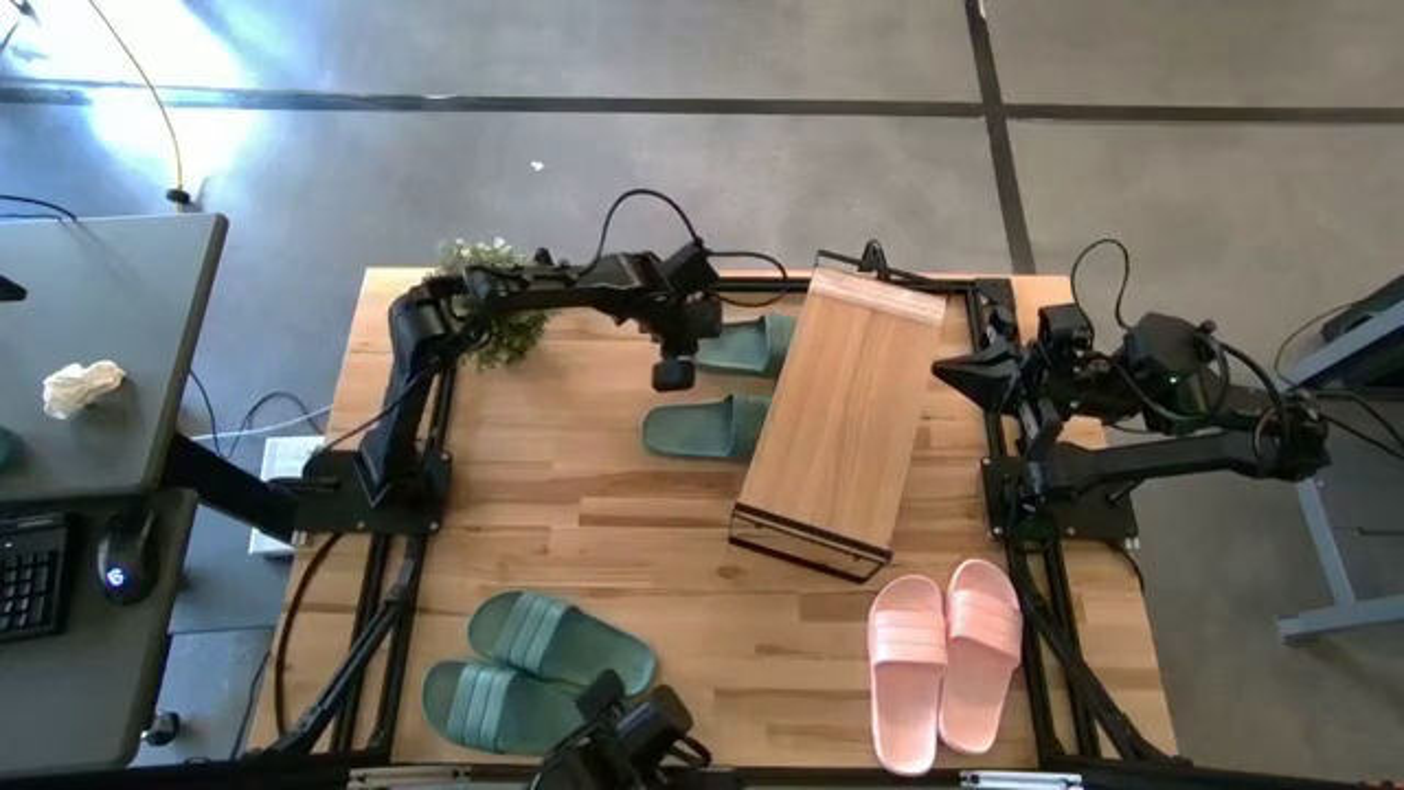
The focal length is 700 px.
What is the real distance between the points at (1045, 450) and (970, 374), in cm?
9.8
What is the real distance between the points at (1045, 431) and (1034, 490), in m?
0.341
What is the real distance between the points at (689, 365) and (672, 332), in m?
0.055
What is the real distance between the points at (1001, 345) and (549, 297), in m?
0.494
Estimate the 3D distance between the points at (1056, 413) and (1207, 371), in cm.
21.9
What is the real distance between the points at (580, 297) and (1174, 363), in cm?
61.6
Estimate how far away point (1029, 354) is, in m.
0.687
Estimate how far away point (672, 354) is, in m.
1.039
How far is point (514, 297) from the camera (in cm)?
78.0
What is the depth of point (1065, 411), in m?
0.686
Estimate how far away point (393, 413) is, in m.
0.848
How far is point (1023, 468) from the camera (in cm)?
93.9
